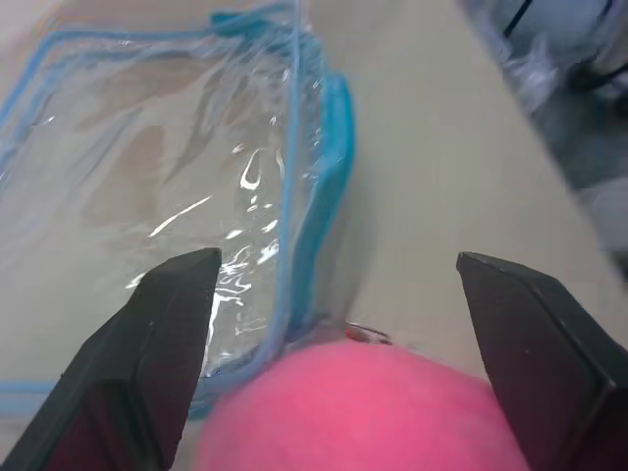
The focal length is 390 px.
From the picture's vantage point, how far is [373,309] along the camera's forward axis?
164 mm

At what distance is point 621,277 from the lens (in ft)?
0.532

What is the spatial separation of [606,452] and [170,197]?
210mm

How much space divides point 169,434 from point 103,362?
0.020 metres

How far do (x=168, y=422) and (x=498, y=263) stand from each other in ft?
0.246

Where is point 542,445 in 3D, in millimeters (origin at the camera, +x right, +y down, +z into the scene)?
(40, 37, 67)

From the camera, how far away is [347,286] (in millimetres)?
172

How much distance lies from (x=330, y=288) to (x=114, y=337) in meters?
0.117

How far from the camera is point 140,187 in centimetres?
22.6

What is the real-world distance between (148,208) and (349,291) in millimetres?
123

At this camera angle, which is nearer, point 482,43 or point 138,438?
point 138,438

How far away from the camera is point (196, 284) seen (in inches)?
3.29

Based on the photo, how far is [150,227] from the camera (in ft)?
0.676

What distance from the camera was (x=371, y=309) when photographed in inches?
6.48

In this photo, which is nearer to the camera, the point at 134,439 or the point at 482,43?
the point at 134,439

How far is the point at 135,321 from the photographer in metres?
0.064

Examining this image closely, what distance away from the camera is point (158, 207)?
21.4 cm

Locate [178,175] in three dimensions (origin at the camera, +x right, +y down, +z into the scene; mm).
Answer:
(-79, -36, 226)

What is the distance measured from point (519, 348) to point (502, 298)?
0.42 inches

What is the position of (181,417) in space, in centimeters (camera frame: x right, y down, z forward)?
(-2.5, 3.5, 7.3)
